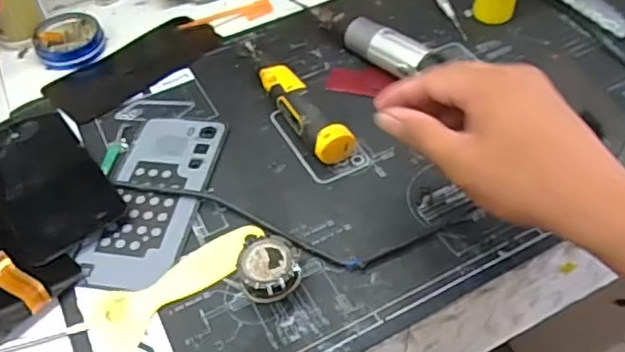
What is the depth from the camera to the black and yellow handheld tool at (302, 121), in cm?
47.5
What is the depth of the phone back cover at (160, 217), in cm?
44.3
